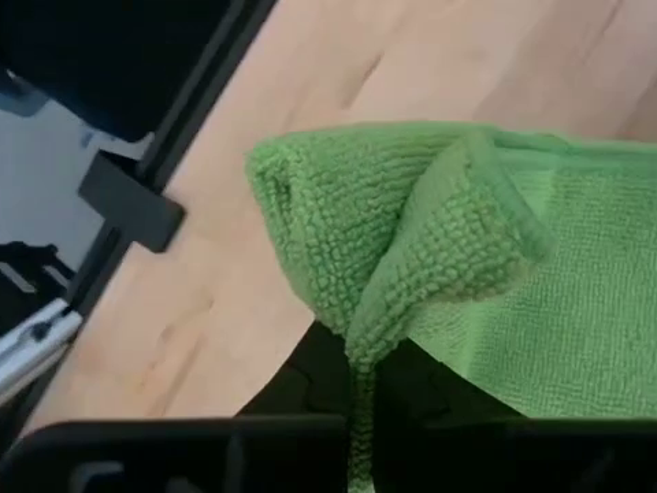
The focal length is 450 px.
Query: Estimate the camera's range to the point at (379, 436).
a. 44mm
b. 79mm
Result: b
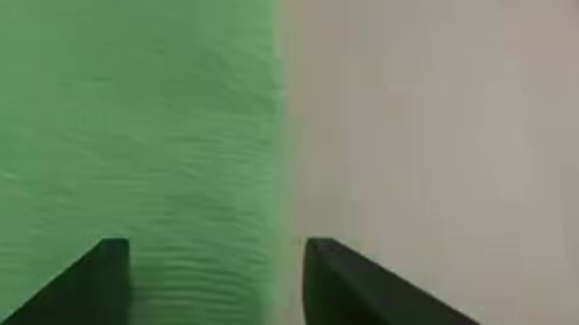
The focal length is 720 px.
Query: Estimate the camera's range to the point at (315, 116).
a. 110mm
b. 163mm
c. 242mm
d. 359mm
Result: b
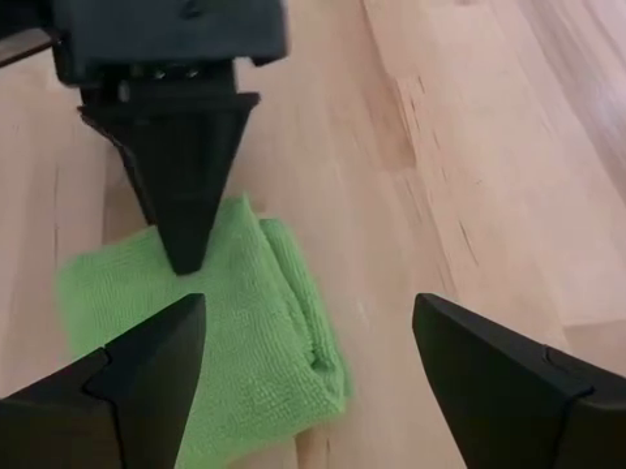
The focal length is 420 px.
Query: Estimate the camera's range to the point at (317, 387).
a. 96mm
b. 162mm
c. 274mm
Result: b
